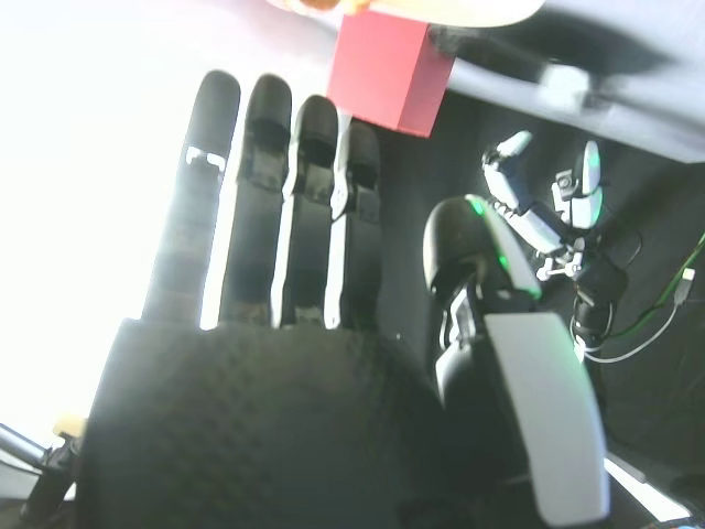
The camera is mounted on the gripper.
What distance is the point at x=565, y=162 from the camera at in cm? Just the number.

88.1

What is the direct line distance between the point at x=528, y=127 and the point at x=338, y=95 in cm? Just the number.

66.9

Could you tell me how far apart the point at x=565, y=162 and the point at x=606, y=157 really are in cm? Just the number.

8.6

In this picture, how far from the camera is the point at x=437, y=42 in cm? Just the number.

38.7

